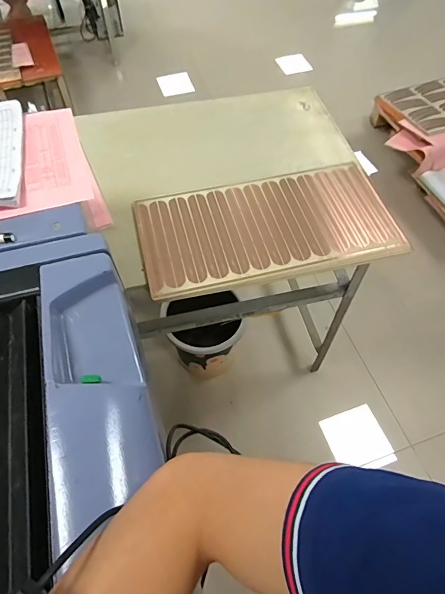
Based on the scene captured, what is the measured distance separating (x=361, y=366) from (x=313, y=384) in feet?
0.611

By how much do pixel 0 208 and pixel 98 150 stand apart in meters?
0.464

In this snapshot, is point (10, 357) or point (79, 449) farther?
point (10, 357)

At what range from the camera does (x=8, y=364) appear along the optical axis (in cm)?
40.0

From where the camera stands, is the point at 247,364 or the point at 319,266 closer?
the point at 319,266

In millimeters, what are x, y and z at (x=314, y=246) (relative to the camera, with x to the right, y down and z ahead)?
(174, -96, 742)

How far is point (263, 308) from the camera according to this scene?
0.934m

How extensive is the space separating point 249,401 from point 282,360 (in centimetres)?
19.3

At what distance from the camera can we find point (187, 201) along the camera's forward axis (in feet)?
2.656

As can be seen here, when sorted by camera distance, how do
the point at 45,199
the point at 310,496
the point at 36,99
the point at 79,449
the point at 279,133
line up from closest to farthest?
the point at 310,496 → the point at 79,449 → the point at 45,199 → the point at 279,133 → the point at 36,99

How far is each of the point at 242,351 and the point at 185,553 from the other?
111.2 centimetres

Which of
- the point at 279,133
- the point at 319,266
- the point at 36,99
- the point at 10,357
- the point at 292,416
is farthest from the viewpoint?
the point at 36,99

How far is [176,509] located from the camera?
10.46 inches

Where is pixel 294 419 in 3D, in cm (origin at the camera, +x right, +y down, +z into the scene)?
(24.9, 42.1, 135.5)

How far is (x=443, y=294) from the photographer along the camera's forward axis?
1837 mm

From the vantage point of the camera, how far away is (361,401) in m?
1.365

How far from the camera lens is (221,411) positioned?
1.289 metres

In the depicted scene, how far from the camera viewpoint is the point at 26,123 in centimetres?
58.0

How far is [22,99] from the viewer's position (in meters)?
2.425

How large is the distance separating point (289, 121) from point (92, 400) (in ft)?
2.824

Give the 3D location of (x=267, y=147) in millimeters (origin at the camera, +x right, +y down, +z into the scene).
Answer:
(107, -358, 940)

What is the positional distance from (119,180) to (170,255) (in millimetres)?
273

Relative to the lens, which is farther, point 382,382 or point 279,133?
point 382,382
